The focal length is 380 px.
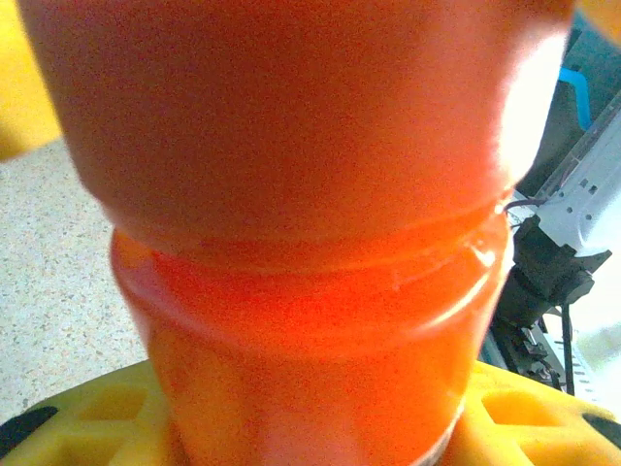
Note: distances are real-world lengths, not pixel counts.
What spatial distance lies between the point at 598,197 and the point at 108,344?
1.540ft

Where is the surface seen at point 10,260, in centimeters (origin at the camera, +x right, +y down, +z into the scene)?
(-30.1, 2.8, 37.5)

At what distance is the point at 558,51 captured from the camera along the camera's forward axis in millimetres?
45

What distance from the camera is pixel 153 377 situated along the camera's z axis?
74mm

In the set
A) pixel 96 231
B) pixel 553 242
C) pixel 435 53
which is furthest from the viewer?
pixel 96 231

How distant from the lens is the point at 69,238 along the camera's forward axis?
413 mm

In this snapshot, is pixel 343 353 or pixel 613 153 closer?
pixel 343 353

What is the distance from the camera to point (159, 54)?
37mm

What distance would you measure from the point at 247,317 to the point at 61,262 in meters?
0.422

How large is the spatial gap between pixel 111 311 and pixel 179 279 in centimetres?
36.4

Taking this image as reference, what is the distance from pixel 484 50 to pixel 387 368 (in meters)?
0.039

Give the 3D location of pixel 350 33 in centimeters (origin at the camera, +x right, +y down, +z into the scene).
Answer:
(0.4, -1.9, 3.6)

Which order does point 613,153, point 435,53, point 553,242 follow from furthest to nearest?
point 553,242 > point 613,153 > point 435,53

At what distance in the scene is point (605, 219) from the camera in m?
0.350

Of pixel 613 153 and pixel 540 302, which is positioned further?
pixel 540 302

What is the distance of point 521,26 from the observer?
39 millimetres

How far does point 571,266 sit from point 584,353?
18.1 centimetres

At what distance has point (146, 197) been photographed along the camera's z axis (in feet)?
0.149

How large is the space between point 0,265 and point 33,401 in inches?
6.08

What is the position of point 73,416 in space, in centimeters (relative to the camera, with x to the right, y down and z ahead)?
(-3.9, 3.0, 6.1)

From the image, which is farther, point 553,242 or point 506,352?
point 506,352

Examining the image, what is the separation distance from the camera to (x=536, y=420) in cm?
6.6

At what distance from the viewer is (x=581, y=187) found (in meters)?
0.360
